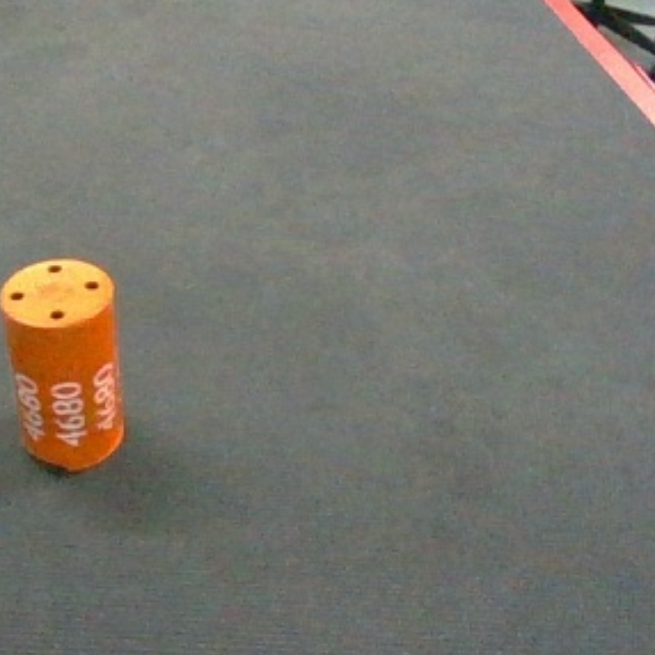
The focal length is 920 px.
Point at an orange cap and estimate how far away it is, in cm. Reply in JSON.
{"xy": [65, 367], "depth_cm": 35.8}
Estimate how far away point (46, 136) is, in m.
0.680
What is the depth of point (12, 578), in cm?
34.5
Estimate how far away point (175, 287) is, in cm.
51.1
